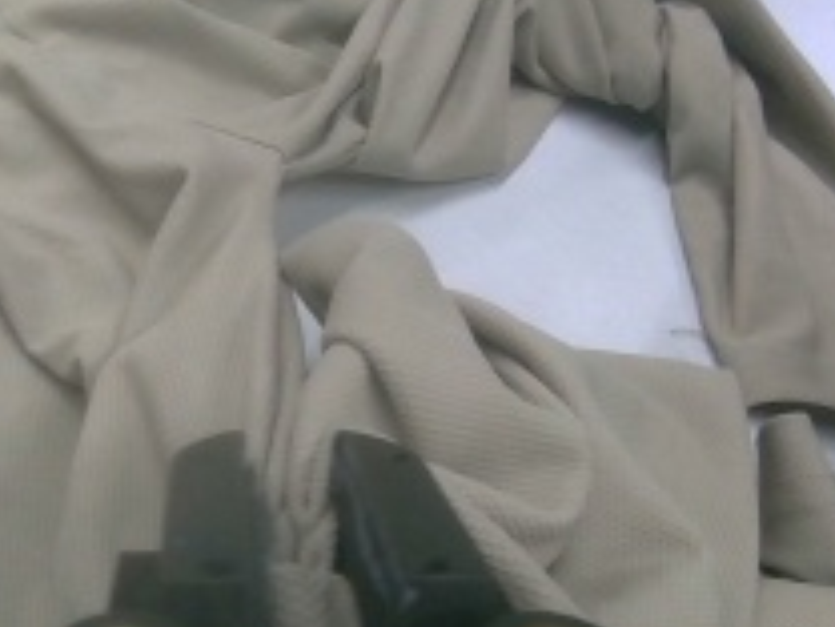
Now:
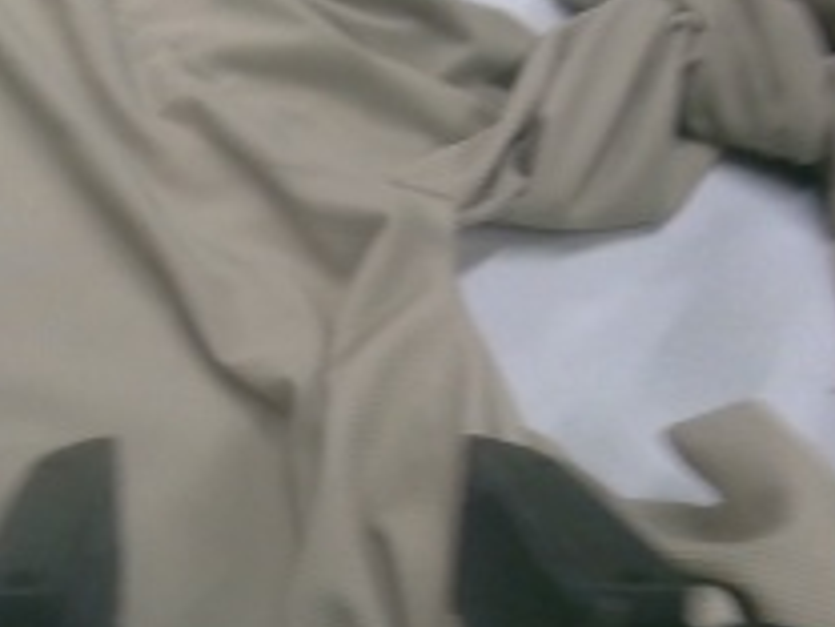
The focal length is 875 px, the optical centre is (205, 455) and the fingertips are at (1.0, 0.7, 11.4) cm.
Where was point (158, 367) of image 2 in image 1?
out of view
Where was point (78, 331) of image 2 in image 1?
out of view
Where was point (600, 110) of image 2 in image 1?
[435, 60]
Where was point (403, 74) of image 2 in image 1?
[236, 32]
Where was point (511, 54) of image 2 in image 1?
[347, 10]
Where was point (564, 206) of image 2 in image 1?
[406, 156]
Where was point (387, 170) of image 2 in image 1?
[217, 121]
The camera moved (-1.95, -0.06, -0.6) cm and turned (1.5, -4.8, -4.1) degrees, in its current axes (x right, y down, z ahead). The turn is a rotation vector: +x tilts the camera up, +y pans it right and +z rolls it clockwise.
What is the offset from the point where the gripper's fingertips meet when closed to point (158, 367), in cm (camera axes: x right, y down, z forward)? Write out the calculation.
In image 1: out of view, so can't triangulate
Estimated depth ≈ 18.1 cm
Right of the camera = (x − centre x) × depth / focal length = (158 − 205) × 18.1 / 875 = -1.0 cm
Down from the camera = (y − centre y) × depth / focal length = (367 − 455) × 18.1 / 875 = -1.8 cm
Offset = (right, down, depth) − fingertips = (-1.0, -1.8, 18.1) − (1.0, 0.7, 11.4) = (-2.0, -2.5, 6.7) cm
Between the fingers? no
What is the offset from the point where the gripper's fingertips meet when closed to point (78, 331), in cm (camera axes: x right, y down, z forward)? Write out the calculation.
In image 1: out of view, so can't triangulate
Estimated depth ≈ 18.4 cm
Right of the camera = (x − centre x) × depth / focal length = (78 − 205) × 18.4 / 875 = -2.7 cm
Down from the camera = (y − centre y) × depth / focal length = (331 − 455) × 18.4 / 875 = -2.6 cm
Offset = (right, down, depth) − fingertips = (-2.7, -2.6, 18.4) − (1.0, 0.7, 11.4) = (-3.7, -3.3, 7.0) cm
Between the fingers? no
